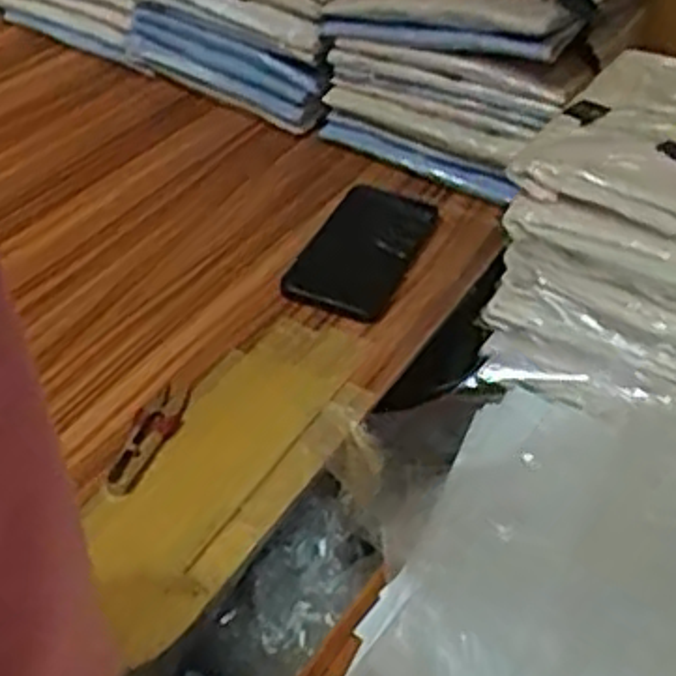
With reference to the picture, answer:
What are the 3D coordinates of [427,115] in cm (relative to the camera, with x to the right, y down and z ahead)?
(8.0, -20.0, 94.7)

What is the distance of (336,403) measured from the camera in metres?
0.712

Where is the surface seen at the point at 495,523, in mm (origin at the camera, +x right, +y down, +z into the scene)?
(88, 105, 595)

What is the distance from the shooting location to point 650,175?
643 mm

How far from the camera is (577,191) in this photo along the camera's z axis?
0.647 meters

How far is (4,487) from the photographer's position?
303 millimetres

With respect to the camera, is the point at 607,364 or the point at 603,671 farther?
the point at 607,364

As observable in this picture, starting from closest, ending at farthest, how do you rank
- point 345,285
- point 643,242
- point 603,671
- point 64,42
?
point 603,671
point 643,242
point 345,285
point 64,42

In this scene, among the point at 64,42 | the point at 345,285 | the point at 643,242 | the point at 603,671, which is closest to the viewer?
the point at 603,671

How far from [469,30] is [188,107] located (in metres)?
0.313

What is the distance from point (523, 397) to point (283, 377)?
0.544 feet

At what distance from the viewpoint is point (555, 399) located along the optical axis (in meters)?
0.711

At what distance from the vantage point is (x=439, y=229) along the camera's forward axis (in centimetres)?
93.9

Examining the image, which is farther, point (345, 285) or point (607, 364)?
point (345, 285)

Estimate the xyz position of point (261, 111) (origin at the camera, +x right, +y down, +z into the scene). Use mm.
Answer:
(-75, -220, 1015)

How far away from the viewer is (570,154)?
646 mm

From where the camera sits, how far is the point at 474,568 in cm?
56.6

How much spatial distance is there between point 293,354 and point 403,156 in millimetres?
292

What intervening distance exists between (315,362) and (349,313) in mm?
63

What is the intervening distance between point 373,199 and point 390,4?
0.570 ft

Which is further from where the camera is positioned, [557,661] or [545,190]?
[545,190]

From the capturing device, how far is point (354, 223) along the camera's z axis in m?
0.928

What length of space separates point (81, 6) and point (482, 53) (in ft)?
1.521
